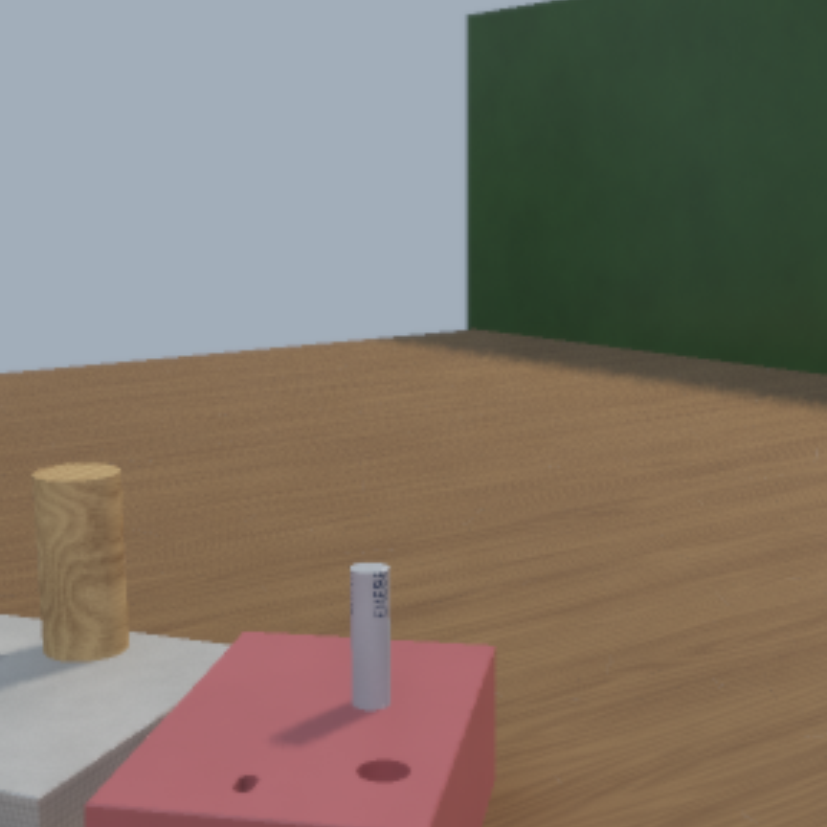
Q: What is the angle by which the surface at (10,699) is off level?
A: 0 deg
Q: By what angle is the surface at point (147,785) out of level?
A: 0 deg
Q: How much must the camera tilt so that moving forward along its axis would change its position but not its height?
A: 10 deg
